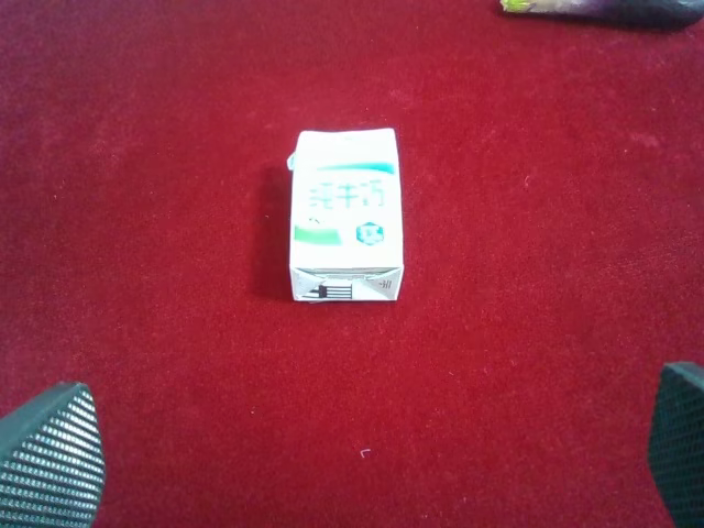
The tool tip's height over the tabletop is 0.240 m.
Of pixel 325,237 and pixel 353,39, pixel 353,39 is lower.
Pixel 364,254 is 0.042 m above the tabletop.
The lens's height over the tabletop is 0.357 m.
